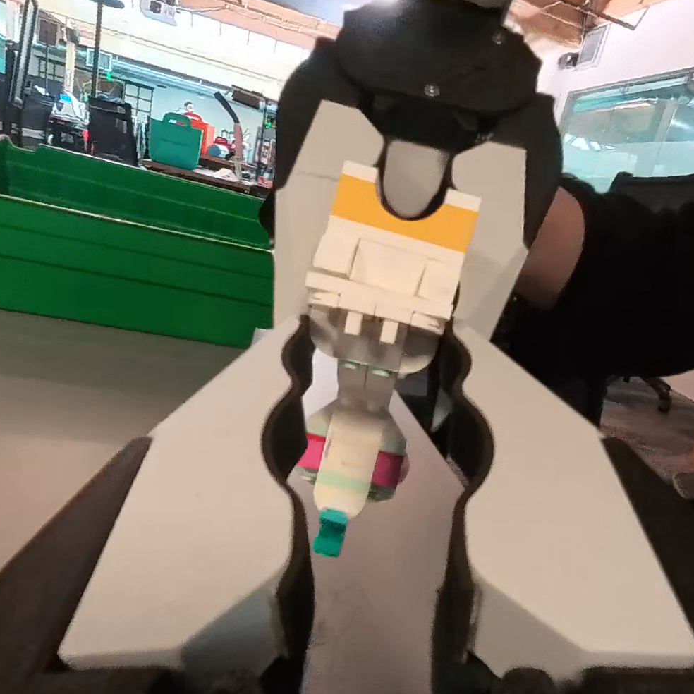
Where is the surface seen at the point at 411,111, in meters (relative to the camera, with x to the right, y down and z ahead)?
(0.024, -0.082, 0.202)

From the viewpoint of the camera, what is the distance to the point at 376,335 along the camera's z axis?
128 millimetres

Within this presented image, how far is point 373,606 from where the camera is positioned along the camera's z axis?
9.62 inches

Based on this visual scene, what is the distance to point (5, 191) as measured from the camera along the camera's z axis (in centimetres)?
63.7

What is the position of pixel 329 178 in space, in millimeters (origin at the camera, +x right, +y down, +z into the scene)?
(-4, -53, 182)

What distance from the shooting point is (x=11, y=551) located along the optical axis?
0.236 m

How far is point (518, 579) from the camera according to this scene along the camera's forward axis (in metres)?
0.068

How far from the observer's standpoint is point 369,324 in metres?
0.127

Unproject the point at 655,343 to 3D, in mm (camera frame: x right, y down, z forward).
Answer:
(214, -2, 375)

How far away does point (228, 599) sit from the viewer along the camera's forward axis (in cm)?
6.7

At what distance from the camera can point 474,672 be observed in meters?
0.214

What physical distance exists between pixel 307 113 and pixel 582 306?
0.236 meters

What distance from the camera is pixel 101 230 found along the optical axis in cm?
47.8
